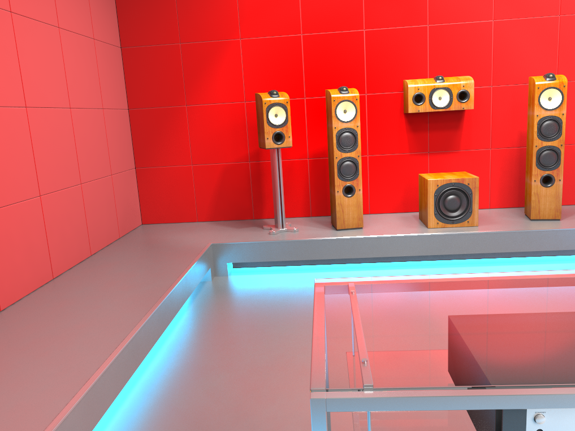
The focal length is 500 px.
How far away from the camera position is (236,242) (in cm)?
359

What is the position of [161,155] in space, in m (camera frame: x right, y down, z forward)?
(-1.08, -0.52, 4.31)

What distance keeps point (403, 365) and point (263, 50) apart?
3622 millimetres

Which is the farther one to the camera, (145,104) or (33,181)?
(145,104)

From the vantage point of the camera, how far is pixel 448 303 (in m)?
1.11

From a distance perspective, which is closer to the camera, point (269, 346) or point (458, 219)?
point (269, 346)

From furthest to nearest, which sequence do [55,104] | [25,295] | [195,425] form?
[55,104], [25,295], [195,425]

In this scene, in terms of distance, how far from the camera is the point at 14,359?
1.96 m

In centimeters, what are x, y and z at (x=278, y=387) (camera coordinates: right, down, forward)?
(-4, 73, 211)

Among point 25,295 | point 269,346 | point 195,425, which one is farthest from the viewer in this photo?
point 25,295

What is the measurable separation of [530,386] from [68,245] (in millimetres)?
2977

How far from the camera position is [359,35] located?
4.01m

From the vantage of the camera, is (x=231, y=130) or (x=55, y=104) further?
(x=231, y=130)

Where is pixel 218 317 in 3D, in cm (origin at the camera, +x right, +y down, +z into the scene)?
(-40, 59, 290)

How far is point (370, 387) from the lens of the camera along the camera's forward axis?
80cm

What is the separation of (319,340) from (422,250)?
2695mm

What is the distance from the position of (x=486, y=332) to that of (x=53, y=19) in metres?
3.18

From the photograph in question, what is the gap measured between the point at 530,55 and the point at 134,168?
337cm

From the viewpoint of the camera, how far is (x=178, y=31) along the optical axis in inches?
161

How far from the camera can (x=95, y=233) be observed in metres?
3.54

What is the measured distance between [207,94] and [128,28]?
0.83m

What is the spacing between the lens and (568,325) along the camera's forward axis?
968 mm

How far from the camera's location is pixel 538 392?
30.7 inches
